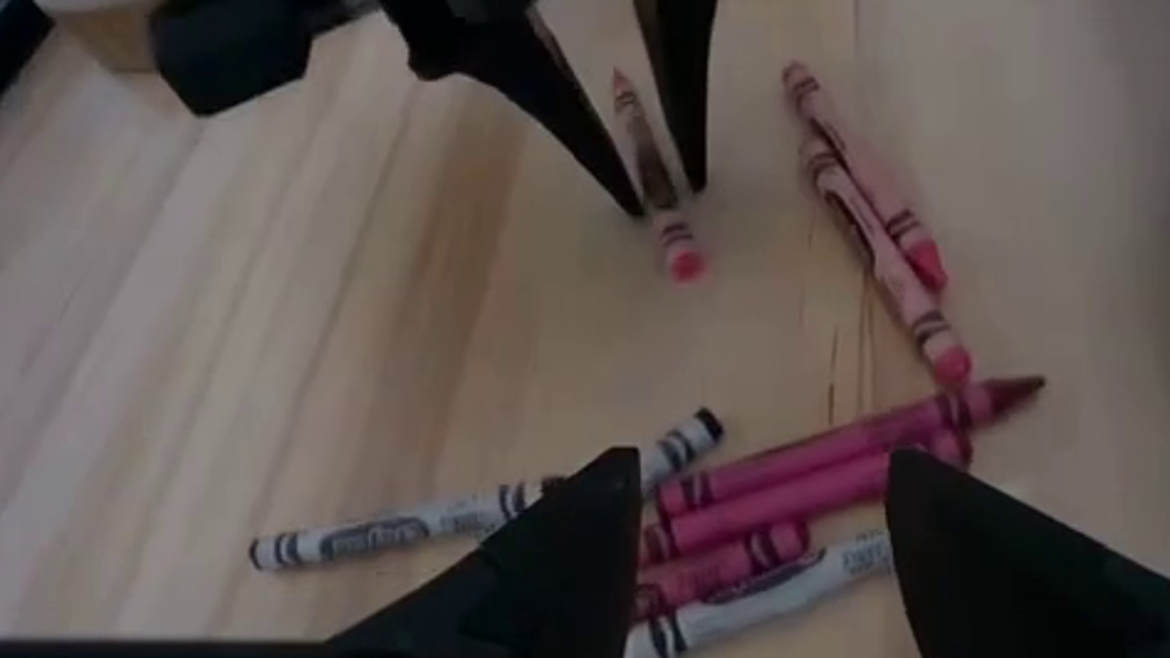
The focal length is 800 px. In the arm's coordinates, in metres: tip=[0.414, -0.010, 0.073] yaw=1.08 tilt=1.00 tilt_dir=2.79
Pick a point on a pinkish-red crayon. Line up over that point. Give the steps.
Pinkish-red crayon: at (965, 409)
Where the gripper would land: (823, 643)
Gap right in the picture ≈ 0.037 m
Gap up in the picture ≈ 0.046 m
Picture right, in the arm's axes = (cos(yaw), sin(yaw)) = (cos(1.08), sin(1.08)) = (0.471, 0.882)
Picture up, in the arm's axes = (-sin(yaw), cos(yaw)) = (-0.882, 0.471)
Move = gap right · picture right + gap up · picture up = 0.037 · (0.471, 0.882) + 0.046 · (-0.882, 0.471) = (-0.023, 0.054) m
New position = tip + move = (0.414, -0.010) + (-0.023, 0.054) = (0.391, 0.044) m
Length of the move = √((-0.023)² + 0.054²) = 0.059 m
Already lined up (within 0.02 m)? 0.059 ≥ 0.02, so no
